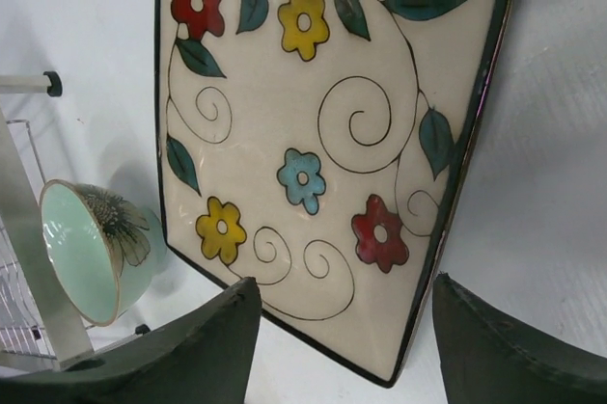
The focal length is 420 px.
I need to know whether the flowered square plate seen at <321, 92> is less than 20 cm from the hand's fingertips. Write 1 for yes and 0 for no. 1
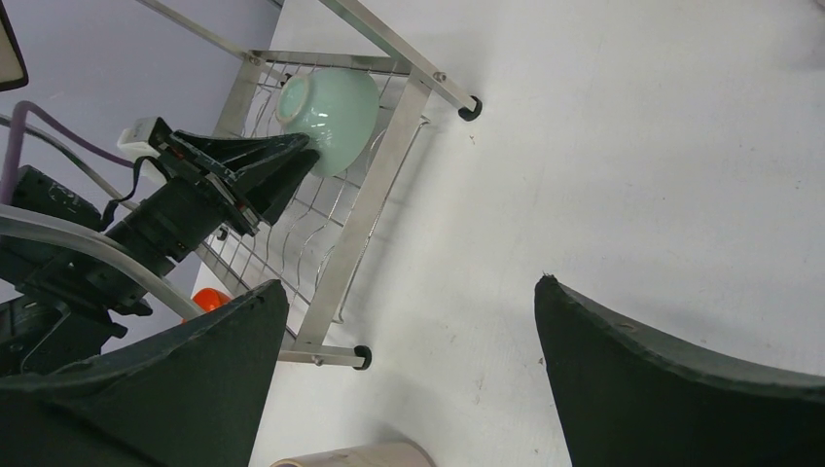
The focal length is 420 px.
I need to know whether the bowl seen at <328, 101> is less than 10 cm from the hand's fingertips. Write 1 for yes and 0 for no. 0
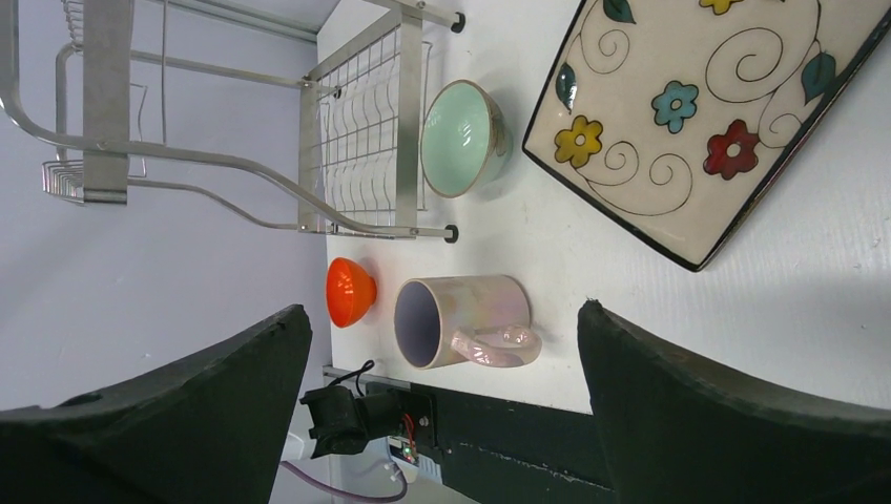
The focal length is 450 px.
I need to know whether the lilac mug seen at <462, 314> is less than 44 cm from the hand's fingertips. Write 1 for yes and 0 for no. 1
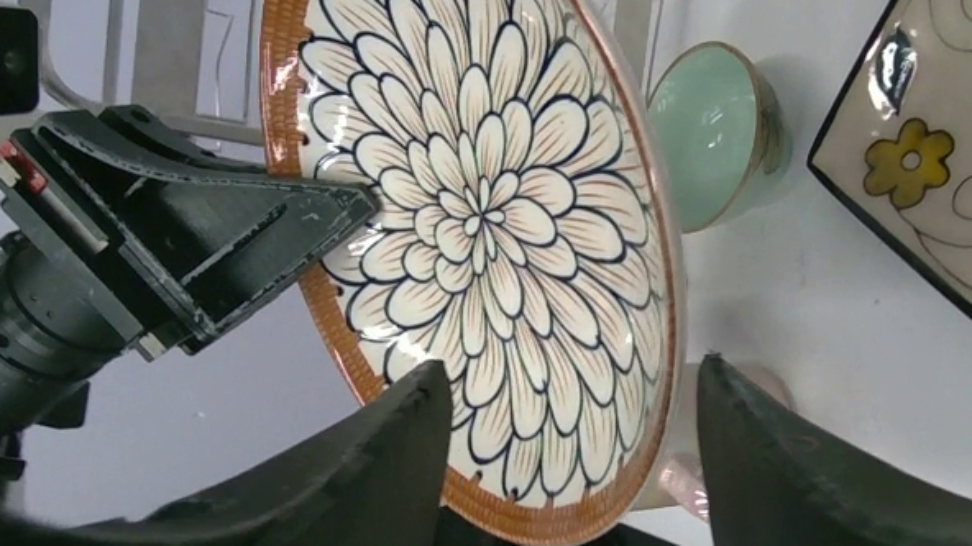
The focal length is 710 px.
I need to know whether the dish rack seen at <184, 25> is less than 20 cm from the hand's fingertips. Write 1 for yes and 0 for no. 0
